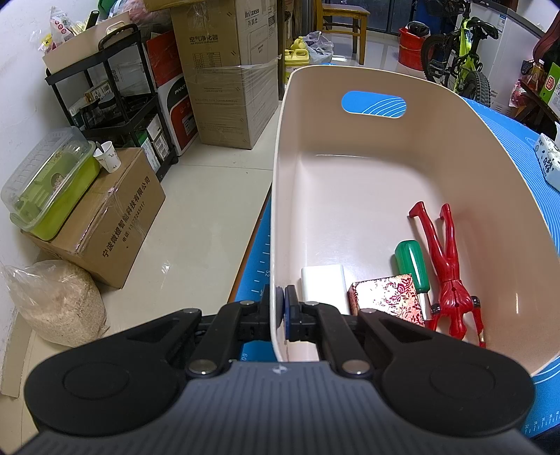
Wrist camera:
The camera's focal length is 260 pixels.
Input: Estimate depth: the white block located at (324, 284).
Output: Close to 19.4 cm.
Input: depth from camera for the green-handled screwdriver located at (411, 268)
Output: I'd estimate 20.3 cm.
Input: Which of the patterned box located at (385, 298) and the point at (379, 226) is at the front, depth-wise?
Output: The patterned box located at (385, 298).
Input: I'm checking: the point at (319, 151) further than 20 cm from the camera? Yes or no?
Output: Yes
